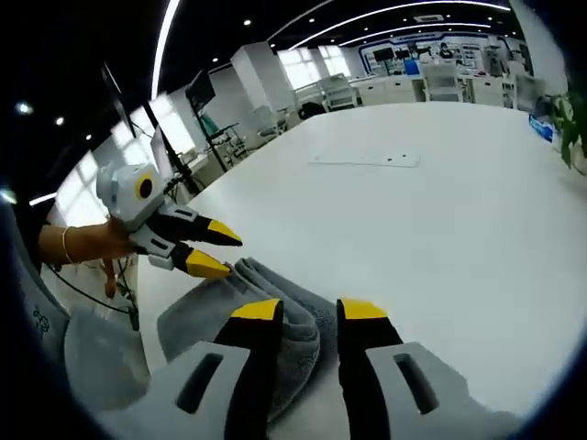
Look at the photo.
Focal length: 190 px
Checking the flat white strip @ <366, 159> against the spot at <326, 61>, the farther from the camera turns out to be the spot at <326, 61>.
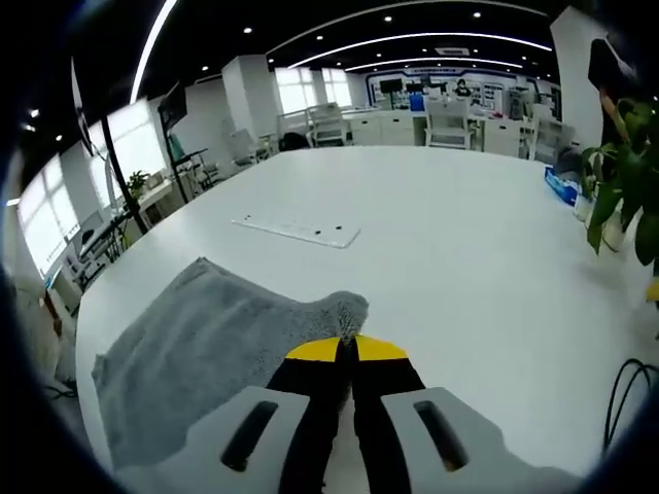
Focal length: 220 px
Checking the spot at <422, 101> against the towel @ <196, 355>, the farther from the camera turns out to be the spot at <422, 101>.
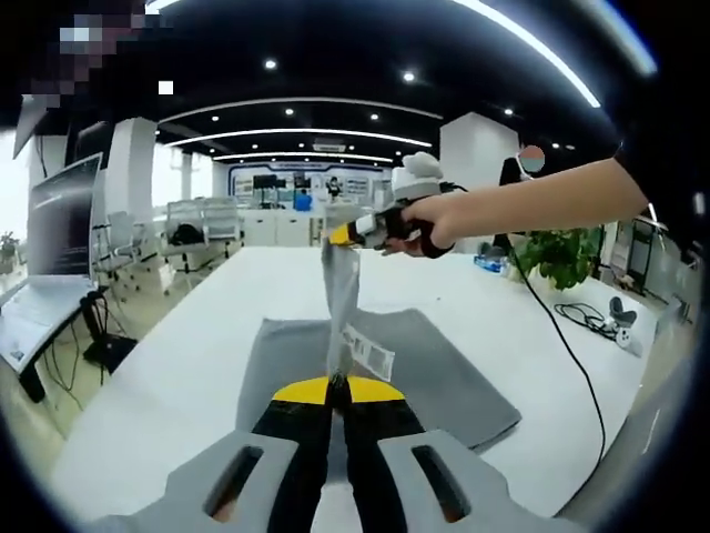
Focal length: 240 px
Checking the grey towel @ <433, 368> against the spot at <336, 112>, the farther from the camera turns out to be the spot at <336, 112>.
